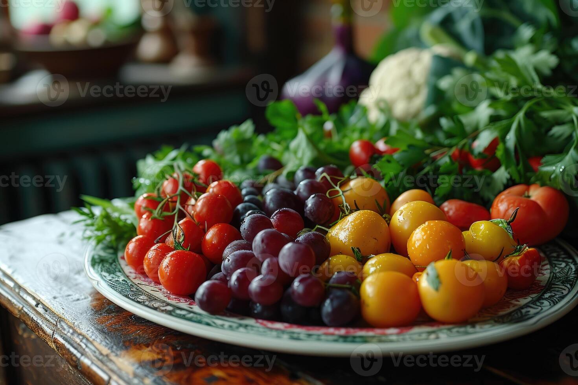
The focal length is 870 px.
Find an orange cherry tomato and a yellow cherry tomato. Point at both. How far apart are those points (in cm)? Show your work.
Orange cherry tomato: at (435, 243), depth: about 54.1 cm
Yellow cherry tomato: at (451, 291), depth: about 50.1 cm
Difference across the image: about 2.6 cm
Depth difference = 54.1 - 50.1 = 4.0 cm
Distance = sqrt(difference across the image^2 + depth difference^2) = sqrt(2.6^2 + 4.0^2) = 4.8 cm
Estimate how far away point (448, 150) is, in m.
0.703
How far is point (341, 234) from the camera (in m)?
0.566
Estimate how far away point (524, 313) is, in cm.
51.7
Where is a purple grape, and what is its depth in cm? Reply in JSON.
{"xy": [340, 307], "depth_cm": 50.6}
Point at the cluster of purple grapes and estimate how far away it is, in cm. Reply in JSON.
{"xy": [282, 256], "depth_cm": 51.9}
